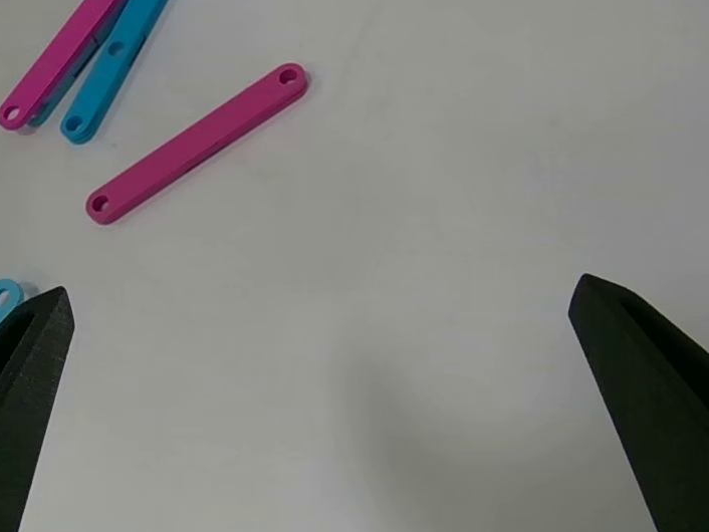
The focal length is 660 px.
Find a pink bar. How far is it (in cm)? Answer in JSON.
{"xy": [273, 92], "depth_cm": 31.9}
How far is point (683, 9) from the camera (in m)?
0.290
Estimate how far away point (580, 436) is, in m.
0.240
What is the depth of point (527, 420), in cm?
24.7
